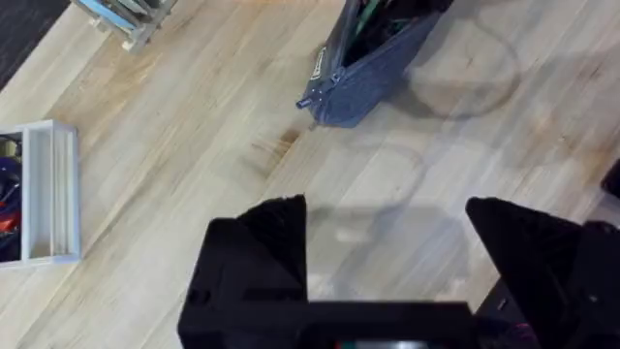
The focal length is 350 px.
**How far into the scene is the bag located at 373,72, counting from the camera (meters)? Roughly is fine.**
It's about 0.38 m away.

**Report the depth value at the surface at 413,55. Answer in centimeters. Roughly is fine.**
Looks like 43 cm.

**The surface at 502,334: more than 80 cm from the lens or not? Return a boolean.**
False

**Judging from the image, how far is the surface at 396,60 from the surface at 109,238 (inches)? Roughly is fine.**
Somewhere around 17 in.

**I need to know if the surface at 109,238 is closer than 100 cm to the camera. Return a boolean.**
True

